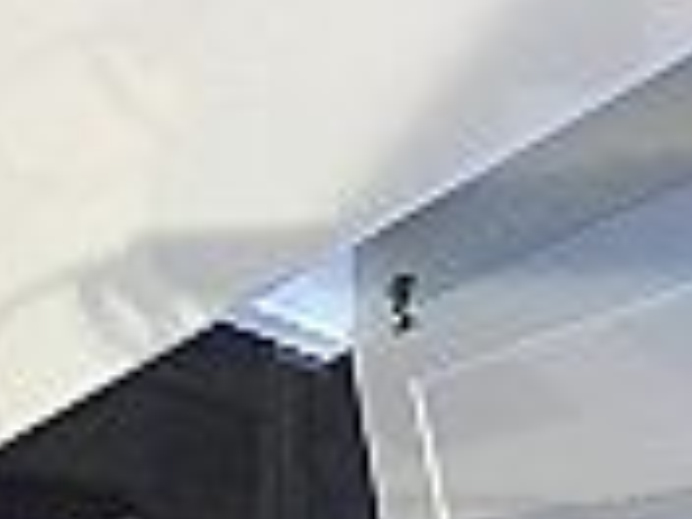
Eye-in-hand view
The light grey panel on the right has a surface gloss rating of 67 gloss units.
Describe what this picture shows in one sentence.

A blurry close view shows a pale, smooth surface with a diagonal edge at the upper left, above a dark opening and a light grey panel with a small black mark on it.

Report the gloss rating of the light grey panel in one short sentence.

The light grey panel's gloss rating is 67 gloss units.

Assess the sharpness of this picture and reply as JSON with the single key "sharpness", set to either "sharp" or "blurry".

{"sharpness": "blurry"}

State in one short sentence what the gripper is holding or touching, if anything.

No gripper can be made out in the photo, so nothing is seen being held or touched.

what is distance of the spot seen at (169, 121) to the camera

282 millimetres

